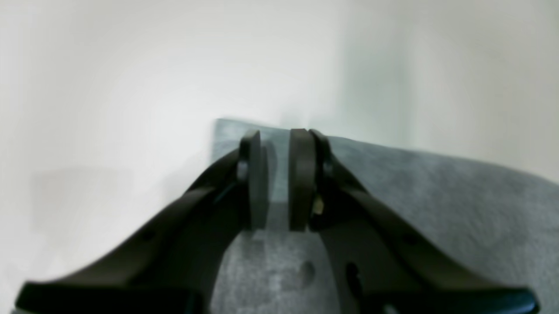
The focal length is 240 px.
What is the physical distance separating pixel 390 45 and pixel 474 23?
0.081 meters

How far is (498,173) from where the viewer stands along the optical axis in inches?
7.22

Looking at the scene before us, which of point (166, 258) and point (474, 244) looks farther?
point (474, 244)

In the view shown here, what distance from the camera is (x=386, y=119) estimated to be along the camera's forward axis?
176mm

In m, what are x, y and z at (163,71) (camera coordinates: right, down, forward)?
(-0.080, -0.059, 0.157)

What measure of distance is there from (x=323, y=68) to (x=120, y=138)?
14.4 centimetres

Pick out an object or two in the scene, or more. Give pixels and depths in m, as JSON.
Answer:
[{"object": "shirt", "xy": [437, 196], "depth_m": 0.175}]

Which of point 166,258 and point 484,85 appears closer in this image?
point 166,258

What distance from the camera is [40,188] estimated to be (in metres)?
0.141

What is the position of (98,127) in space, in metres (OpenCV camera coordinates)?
(-0.117, -0.020, 0.149)

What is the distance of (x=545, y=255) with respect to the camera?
0.587 ft

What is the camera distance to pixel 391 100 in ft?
0.582

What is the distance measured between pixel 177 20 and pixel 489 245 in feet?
0.912

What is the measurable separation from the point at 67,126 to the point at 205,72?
0.092m

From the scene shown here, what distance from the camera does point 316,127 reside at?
0.168 meters

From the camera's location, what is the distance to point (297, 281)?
0.499 feet

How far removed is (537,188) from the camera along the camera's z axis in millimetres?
186
